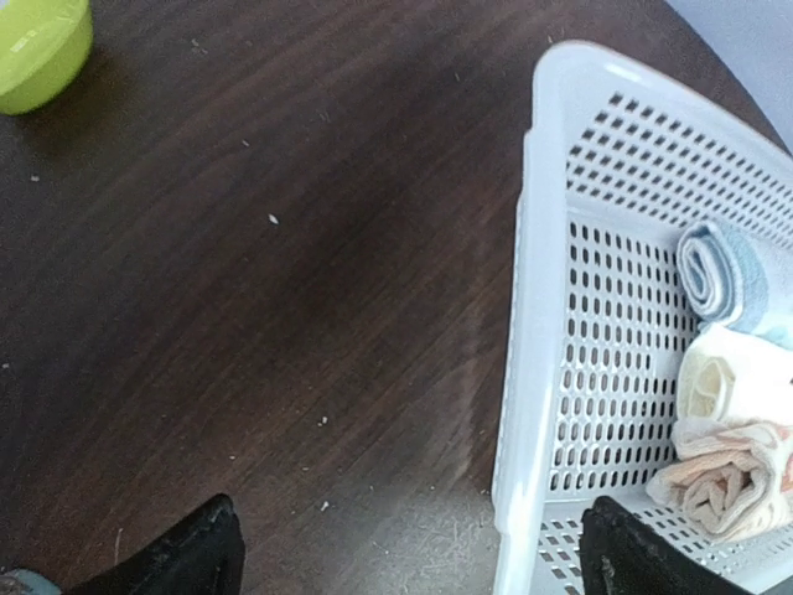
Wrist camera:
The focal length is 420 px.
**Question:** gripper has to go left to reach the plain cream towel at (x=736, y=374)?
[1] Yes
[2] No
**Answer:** 2

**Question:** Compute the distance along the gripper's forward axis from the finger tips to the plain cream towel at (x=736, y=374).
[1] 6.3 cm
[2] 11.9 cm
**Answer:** 2

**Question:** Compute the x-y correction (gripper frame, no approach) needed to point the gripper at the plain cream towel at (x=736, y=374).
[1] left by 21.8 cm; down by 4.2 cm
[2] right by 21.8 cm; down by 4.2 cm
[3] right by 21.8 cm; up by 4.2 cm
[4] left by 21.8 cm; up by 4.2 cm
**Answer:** 2

